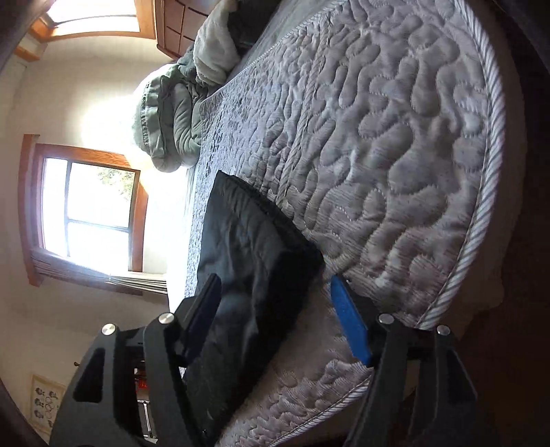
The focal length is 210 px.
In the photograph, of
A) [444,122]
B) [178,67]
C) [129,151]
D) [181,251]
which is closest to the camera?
[444,122]

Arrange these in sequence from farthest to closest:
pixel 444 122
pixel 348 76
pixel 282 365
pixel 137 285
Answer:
pixel 137 285 > pixel 282 365 > pixel 348 76 > pixel 444 122

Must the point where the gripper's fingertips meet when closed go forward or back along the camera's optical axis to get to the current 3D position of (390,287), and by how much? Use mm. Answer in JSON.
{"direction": "back", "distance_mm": 30}

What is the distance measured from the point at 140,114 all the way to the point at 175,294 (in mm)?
1149

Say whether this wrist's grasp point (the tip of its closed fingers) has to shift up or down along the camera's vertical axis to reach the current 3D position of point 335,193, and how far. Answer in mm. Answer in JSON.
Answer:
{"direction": "up", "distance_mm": 58}

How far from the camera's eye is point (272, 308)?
0.488 ft

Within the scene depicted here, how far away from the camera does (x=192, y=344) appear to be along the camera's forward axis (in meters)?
0.072

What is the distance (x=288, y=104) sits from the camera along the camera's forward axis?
20.2 cm

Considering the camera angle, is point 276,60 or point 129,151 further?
point 129,151

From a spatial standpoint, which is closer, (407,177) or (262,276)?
(407,177)

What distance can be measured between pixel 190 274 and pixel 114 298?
237.4 centimetres

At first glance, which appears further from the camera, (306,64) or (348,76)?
(306,64)

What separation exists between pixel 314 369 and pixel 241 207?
158 mm

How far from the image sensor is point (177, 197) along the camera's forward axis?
2.057 metres

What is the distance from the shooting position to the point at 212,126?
630 mm

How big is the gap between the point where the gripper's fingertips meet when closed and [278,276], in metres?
0.009

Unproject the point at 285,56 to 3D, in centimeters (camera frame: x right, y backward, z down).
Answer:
(1.2, -21.0, -22.0)

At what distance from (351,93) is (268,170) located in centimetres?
12.4

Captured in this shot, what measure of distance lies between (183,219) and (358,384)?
131.7 centimetres

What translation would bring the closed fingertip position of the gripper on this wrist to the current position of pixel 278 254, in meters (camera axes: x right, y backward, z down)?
(0.000, -0.005, -0.018)

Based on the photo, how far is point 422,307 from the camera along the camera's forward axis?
0.276 feet

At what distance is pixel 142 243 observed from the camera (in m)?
2.050

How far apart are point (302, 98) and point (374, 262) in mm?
167

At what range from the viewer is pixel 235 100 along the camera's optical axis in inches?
16.30

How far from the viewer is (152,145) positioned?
806mm

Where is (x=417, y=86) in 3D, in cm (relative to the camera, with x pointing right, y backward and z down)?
(8.3, -8.3, -8.1)

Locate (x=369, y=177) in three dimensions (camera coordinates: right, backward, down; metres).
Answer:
(0.055, -0.115, -0.029)
